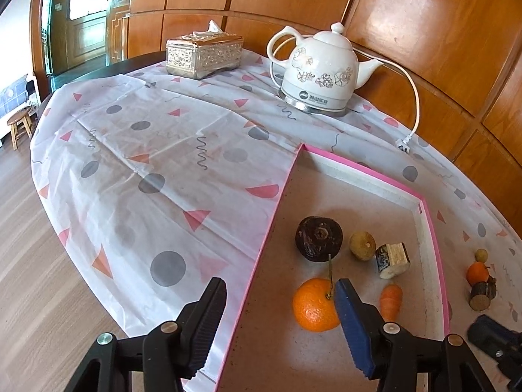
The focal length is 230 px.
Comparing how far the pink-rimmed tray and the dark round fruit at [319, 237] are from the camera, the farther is the dark round fruit.
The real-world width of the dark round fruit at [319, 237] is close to 4.1 centimeters.
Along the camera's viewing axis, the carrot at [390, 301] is 17.8 centimeters out.
